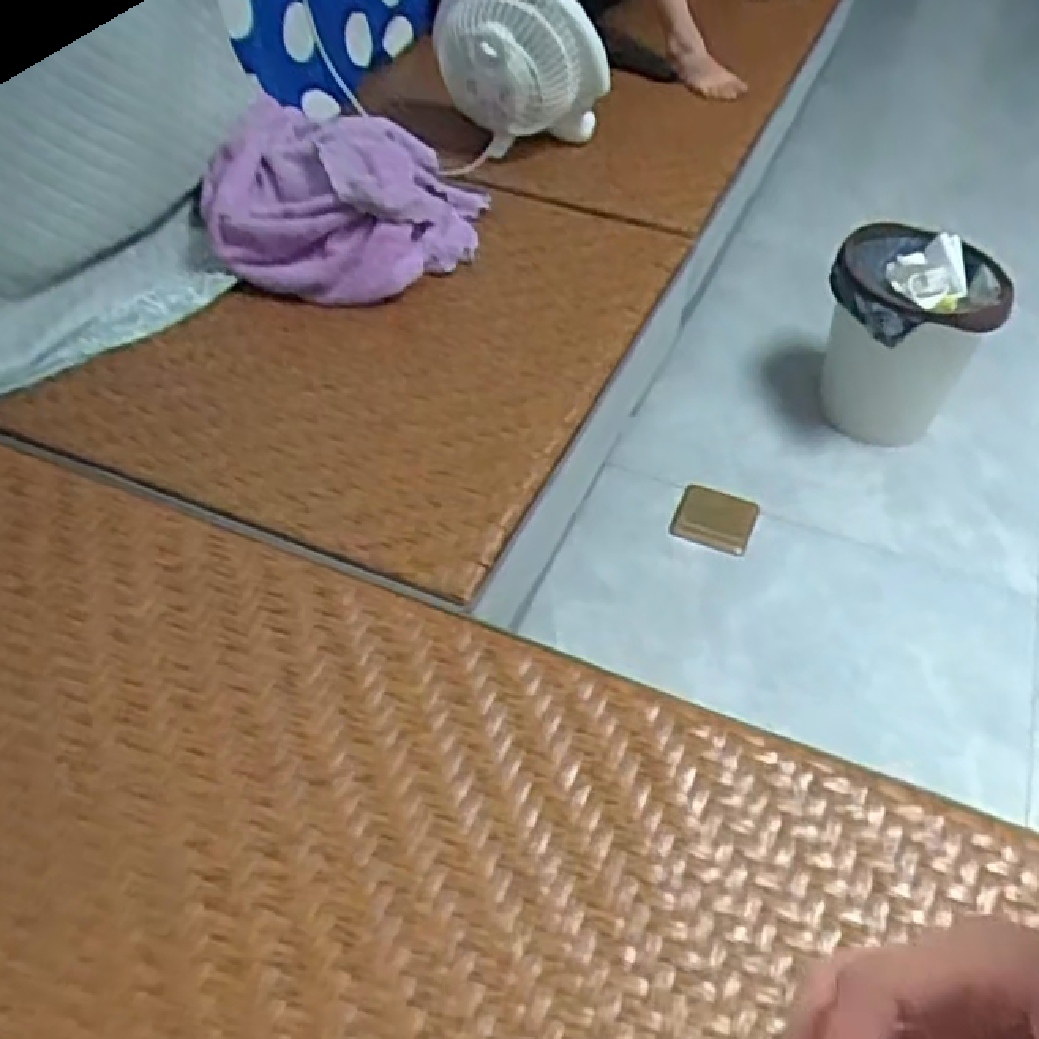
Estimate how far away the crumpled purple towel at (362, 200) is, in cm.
121.9
